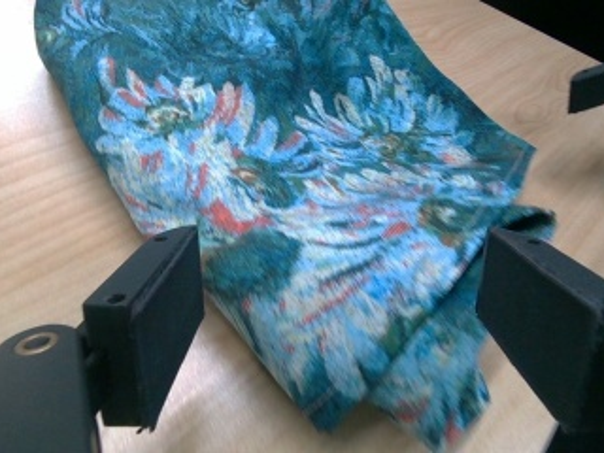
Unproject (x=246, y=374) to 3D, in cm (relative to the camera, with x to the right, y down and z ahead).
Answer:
(-1.8, 4.7, 13.1)

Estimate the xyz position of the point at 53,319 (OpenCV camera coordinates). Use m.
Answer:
(-0.079, 0.030, 0.129)

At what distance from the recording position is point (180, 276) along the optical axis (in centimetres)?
8.0

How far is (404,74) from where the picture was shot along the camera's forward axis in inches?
9.29

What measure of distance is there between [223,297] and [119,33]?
0.463 feet

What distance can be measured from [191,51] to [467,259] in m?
0.168

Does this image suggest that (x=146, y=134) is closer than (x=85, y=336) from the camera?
No

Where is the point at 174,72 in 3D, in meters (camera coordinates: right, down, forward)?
(-0.059, -0.071, 0.189)

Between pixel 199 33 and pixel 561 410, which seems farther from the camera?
pixel 199 33

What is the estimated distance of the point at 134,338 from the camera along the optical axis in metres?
0.063

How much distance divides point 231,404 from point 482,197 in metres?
0.116

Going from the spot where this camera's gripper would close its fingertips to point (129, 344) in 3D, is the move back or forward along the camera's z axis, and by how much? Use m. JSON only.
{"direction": "back", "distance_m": 0.050}

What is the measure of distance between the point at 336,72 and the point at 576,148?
0.608 ft

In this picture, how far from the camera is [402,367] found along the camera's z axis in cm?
10.5

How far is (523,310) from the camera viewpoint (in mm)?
71

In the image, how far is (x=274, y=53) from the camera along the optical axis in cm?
22.2

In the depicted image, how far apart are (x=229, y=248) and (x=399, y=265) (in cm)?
5.3

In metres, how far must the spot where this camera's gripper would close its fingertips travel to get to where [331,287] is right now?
0.012

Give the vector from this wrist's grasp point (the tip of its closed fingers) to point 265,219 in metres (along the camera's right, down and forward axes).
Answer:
(-0.024, -0.009, 0.033)

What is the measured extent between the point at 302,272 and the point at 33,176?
12.4 centimetres

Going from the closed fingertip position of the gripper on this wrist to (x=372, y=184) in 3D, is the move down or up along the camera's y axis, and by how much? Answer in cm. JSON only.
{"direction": "up", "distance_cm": 2.5}

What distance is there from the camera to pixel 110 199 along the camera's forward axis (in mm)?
167

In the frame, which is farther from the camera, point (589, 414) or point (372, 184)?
point (372, 184)

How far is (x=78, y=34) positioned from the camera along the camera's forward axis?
0.590 ft

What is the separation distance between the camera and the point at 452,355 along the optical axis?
0.105 meters

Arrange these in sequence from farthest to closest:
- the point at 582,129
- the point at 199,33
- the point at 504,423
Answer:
1. the point at 582,129
2. the point at 199,33
3. the point at 504,423

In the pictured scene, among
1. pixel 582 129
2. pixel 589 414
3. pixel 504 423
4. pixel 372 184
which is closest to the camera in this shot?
pixel 589 414
